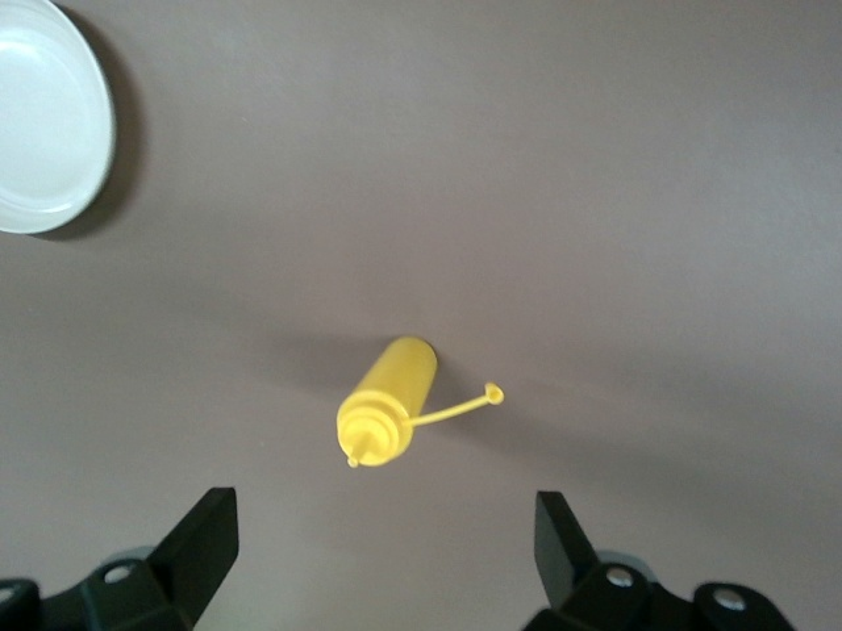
Q: Lateral shift needed to align the end effector with the mustard bottle at pixel (x=383, y=413)? Reply in plain English.
A: About 1.2 cm to the left, I think.
Q: If the gripper moves 7 cm in the direction it points, is it still short of the mustard bottle at pixel (x=383, y=413), or not? True or false?
A: True
